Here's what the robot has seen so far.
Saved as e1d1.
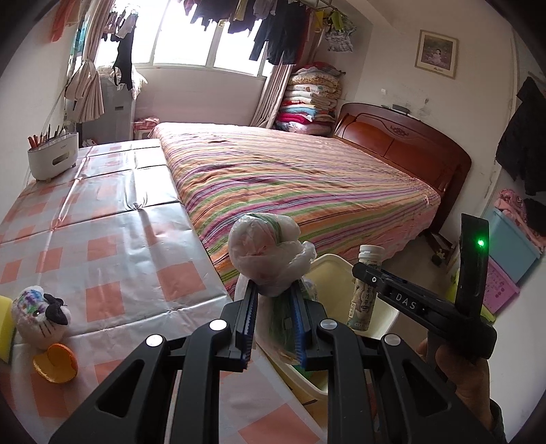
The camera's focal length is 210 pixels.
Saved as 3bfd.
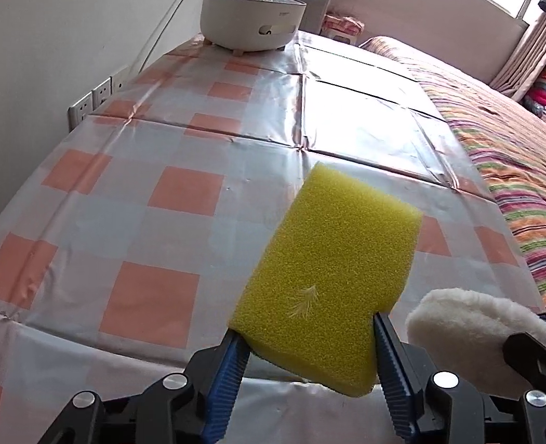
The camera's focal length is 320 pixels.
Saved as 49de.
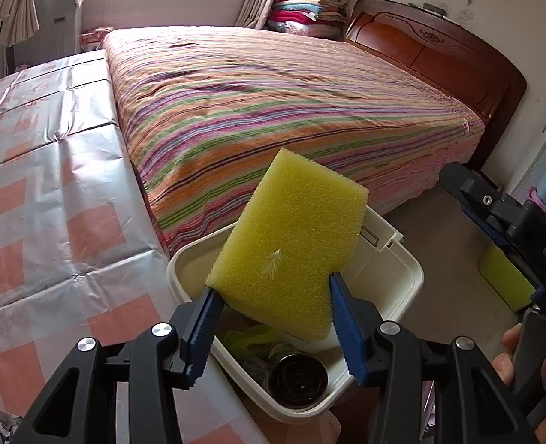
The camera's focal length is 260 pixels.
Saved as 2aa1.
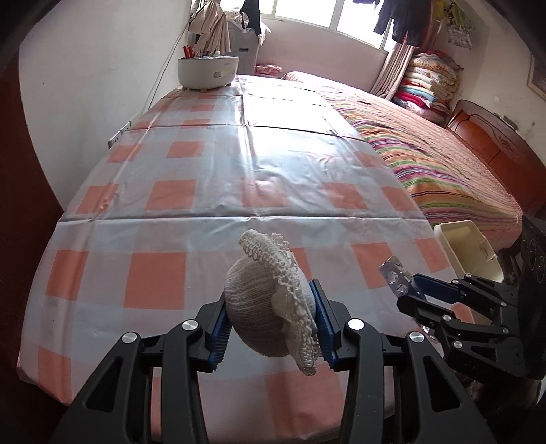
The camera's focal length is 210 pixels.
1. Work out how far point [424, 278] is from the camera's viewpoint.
roughly 15.9 cm
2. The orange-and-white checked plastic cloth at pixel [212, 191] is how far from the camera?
roughly 23.9 cm
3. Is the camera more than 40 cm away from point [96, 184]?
no
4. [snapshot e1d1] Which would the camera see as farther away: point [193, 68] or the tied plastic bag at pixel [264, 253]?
point [193, 68]
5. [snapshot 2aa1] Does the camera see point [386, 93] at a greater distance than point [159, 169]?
yes
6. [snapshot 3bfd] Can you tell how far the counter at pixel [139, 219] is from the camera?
roughly 23.3 cm
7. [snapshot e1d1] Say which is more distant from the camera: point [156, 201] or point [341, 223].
point [341, 223]
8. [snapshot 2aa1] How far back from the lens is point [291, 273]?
roughly 8.9 cm
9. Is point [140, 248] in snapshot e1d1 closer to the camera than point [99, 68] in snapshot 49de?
yes
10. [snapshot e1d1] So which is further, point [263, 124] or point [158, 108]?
point [263, 124]
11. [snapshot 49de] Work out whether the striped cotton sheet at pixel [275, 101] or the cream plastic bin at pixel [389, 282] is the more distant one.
the striped cotton sheet
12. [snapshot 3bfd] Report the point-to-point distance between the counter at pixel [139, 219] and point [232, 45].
roughly 45.0 cm
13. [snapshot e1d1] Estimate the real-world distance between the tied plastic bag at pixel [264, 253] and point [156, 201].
roughly 38.5 cm
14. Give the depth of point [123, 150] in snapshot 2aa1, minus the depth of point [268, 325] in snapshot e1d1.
15.5 cm
